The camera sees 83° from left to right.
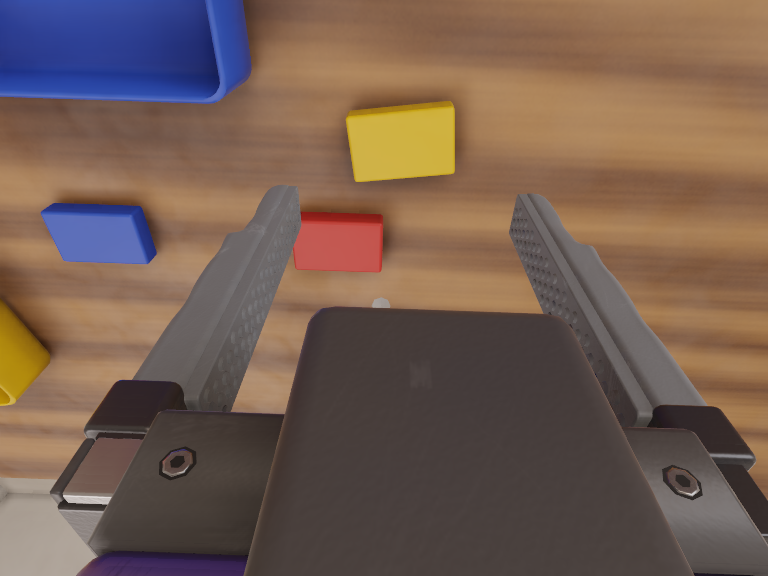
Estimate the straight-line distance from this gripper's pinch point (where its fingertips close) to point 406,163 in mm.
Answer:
79

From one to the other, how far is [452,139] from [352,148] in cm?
5.3

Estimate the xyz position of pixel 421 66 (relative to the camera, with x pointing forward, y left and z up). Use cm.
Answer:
(22.0, -1.9, 11.2)

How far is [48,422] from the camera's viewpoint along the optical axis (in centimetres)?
40.3

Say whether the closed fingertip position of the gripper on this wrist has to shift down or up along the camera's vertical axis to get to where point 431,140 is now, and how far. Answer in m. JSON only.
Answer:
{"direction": "up", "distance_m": 0.048}

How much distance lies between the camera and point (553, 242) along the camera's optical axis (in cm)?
13.1

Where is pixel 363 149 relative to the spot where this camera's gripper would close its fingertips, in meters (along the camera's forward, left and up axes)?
(0.065, 0.019, 0.044)

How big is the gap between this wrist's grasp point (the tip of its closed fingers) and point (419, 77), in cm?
9.7

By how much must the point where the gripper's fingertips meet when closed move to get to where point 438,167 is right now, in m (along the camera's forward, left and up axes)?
(0.070, -0.021, 0.036)

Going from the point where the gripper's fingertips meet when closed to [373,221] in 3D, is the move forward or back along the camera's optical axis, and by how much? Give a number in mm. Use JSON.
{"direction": "forward", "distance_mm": 93}

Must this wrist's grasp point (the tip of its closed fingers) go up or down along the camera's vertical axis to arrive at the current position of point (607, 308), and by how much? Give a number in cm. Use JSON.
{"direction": "down", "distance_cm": 3.5}

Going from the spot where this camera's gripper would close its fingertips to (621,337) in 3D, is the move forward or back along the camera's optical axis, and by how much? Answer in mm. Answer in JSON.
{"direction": "back", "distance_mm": 70}

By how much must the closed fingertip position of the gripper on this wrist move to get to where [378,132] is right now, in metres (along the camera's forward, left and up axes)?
(0.060, 0.011, 0.051)

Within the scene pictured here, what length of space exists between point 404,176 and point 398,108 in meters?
0.035

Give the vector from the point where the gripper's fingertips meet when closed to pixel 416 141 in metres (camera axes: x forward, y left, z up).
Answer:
(0.062, -0.009, 0.047)

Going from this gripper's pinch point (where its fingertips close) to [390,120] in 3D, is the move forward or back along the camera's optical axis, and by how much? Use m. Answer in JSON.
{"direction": "forward", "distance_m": 0.056}

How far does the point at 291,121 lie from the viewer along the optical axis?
0.237 m

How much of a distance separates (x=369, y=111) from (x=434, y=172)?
0.047m

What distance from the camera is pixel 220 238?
28.2 cm

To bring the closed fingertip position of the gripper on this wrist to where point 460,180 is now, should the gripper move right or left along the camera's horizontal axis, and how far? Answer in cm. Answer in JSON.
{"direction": "right", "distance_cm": 3.7}
